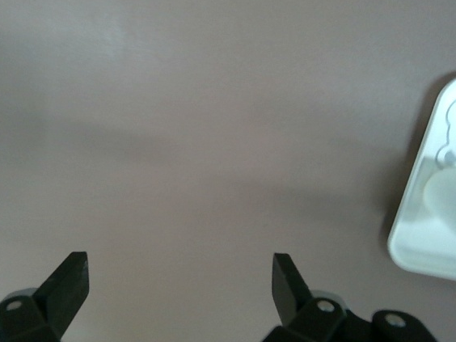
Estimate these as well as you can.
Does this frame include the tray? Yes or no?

yes

